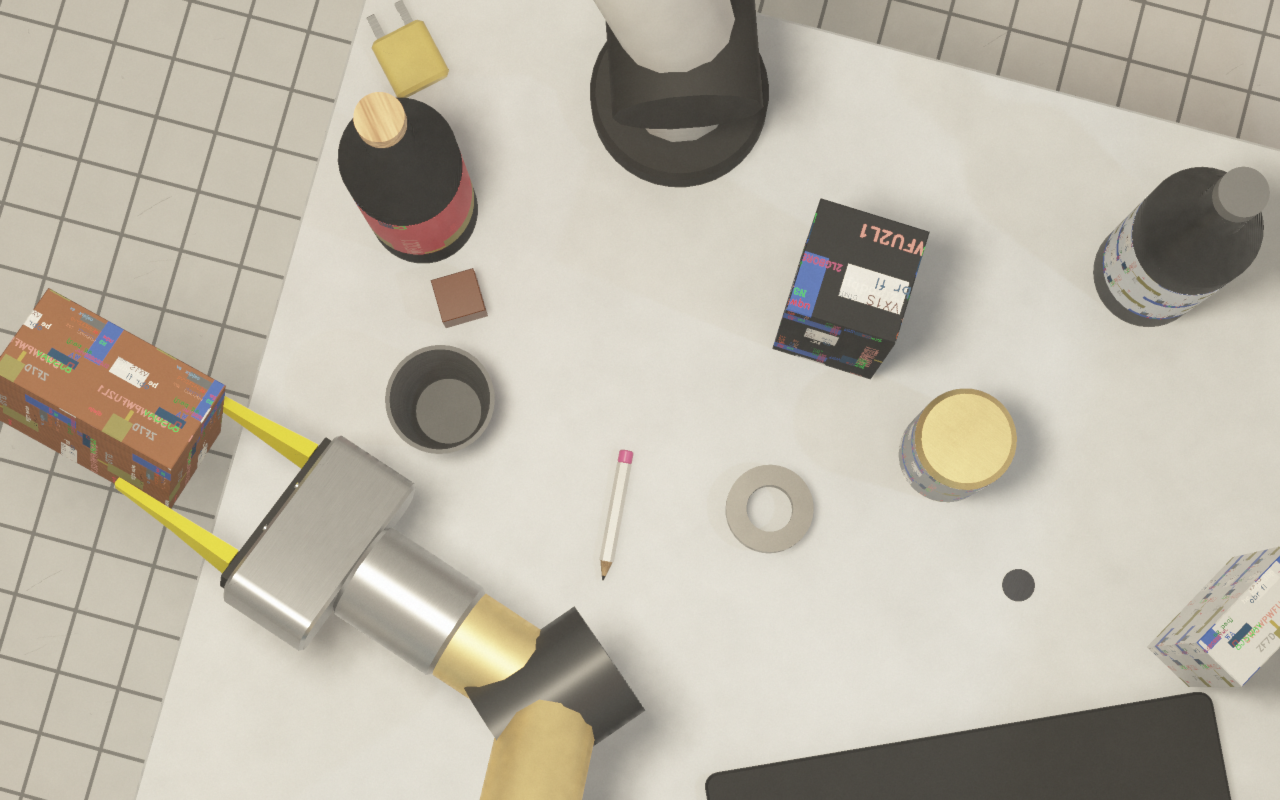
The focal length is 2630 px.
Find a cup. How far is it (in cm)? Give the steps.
Location: (439, 399)
Edge pixels: (385, 399), (494, 399)
Apparent size = 494 - 385 = 109 px
Physical size ≈ 7.4 cm
Distance from the camera = focal length × physical size / apparent size = 2630 × 7.4 / 109 = 178.6 cm
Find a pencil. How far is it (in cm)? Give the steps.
Location: (615, 510)
Edge pixels: (602, 580), (626, 450)
Apparent size = √((626 - 602)² + (580 - 450)²) = 132 px
Physical size ≈ 9.1 cm
Distance from the camera = focal length × physical size / apparent size = 2630 × 9.1 / 132 = 181.3 cm
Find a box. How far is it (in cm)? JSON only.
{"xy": [108, 398], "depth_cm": 159.8}
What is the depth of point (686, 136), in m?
1.793
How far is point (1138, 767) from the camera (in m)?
1.782
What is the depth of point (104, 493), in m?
2.511
